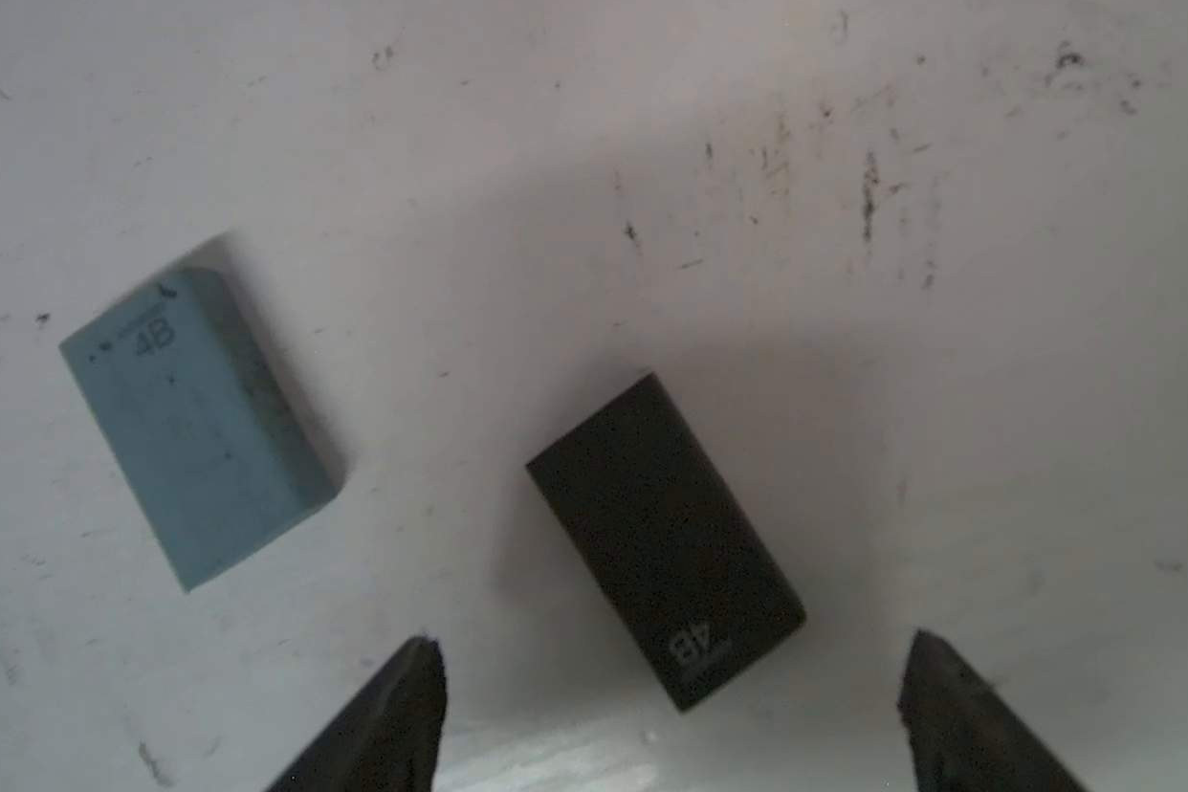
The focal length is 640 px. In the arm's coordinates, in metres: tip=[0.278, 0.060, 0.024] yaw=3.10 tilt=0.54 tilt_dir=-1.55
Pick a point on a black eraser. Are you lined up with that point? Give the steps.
Black eraser: pixel (695, 586)
Going straight down, the gripper lands at: (676, 647)
Error right in the picture ~ 0.003 m
Error up in the picture ~ 0.009 m
Picture right, in the arm's axes = (cos(yaw), sin(yaw)) = (cos(3.10), sin(3.10)) = (-0.999, 0.042)
Picture up, in the arm's axes = (-sin(yaw), cos(yaw)) = (-0.042, -0.999)
Move = error right * picture right + error up * picture up = 0.003 * (-0.999, 0.042) + 0.009 * (-0.042, -0.999) = (-0.003, -0.009) m
Target = tip + move = (0.278, 0.060) + (-0.003, -0.009) = (0.275, 0.051) m
Length of the move = sqrt((-0.003)**2 + (-0.009)**2) = 0.009 m
Lined up (within 0.02 m)? 0.009 < 0.02, so yes
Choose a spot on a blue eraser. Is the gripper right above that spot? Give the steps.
Blue eraser: pixel (204, 435)
Going straight down, the gripper lands at: (676, 647)
Error right in the picture ~ -0.077 m
Error up in the picture ~ 0.031 m
Picture right, in the arm's axes = (cos(yaw), sin(yaw)) = (cos(3.10), sin(3.10)) = (-0.999, 0.042)
Picture up, in the arm's axes = (-sin(yaw), cos(yaw)) = (-0.042, -0.999)
Move = error right * picture right + error up * picture up = -0.077 * (-0.999, 0.042) + 0.031 * (-0.042, -0.999) = (0.076, -0.034) m
Target = tip + move = (0.278, 0.060) + (0.076, -0.034) = (0.354, 0.026) m
Length of the move = sqrt(0.076**2 + (-0.034)**2) = 0.083 m
Lined up (within 0.02 m)? 0.083 >= 0.02, so no
